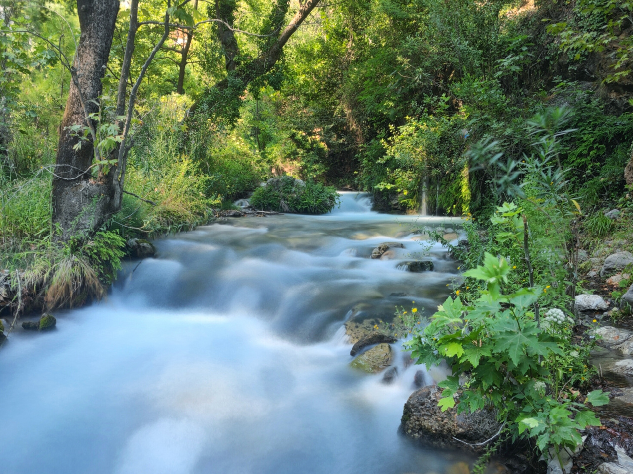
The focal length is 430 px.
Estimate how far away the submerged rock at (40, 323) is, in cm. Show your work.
Endpoints: (24, 329), (54, 317)
True size ~ 35.6 cm
Size in pixels = sqrt((54 - 24)**2 + (329 - 317)**2) = 32 px
Distance from the camera = focal length * true size / size in pixels = 430 * 35.6 / 32 = 478.4 cm
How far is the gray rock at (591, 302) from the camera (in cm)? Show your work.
Endpoints: (574, 304), (608, 304)
True size ~ 35.4 cm
Size in pixels = 608 - 574 = 34 px
Distance from the camera = focal length * true size / size in pixels = 430 * 35.4 / 34 = 447.7 cm
